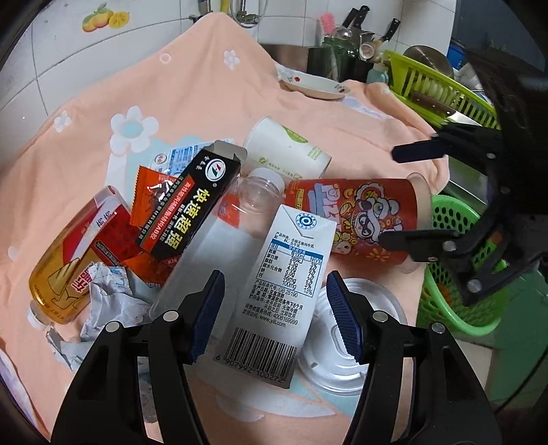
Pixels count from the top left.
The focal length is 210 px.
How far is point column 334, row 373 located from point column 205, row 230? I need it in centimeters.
16.0 centimeters

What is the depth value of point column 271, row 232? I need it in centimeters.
12.7 centimeters

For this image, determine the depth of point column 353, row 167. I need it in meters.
0.274 meters

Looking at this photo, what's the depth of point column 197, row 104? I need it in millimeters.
342 millimeters

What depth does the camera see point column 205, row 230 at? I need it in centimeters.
17.5 centimeters

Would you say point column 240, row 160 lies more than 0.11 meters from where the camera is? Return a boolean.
true

